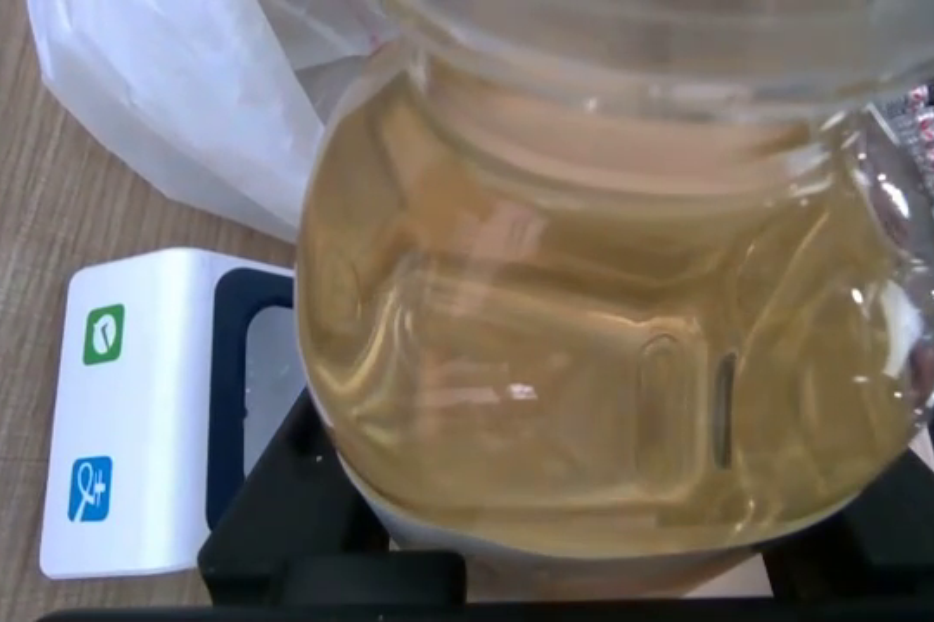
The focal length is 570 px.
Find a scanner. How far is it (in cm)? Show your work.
Location: (151, 415)
Edges: (160, 575), (193, 250)
Size in the image = √((193 − 160)² + (575 − 250)²) = 327 px
Physical size ≈ 9.8 cm
Distance = focal length × physical size / size in the image = 570 × 9.8 / 327 = 17.1 cm
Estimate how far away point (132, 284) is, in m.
0.181
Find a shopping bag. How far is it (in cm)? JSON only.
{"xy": [180, 104], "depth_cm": 17.5}
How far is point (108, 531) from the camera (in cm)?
16.3
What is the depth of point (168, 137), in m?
0.188
